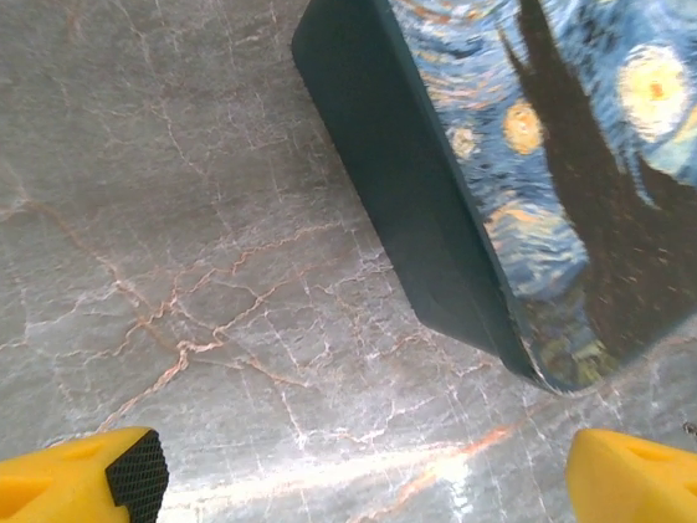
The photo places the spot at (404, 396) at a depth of 18.9 centimeters.
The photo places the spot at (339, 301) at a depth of 17.8 centimeters.
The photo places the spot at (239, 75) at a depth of 16.3 centimeters.
